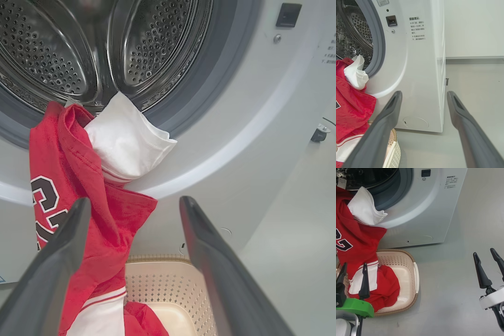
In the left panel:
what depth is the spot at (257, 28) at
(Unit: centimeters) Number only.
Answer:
22.5
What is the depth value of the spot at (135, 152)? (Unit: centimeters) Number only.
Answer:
20.1
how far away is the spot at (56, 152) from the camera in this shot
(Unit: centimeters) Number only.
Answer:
16.0
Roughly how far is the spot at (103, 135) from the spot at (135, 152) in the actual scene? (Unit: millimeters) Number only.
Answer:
31
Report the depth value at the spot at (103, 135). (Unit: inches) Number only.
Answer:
7.5
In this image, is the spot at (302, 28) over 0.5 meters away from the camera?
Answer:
nope
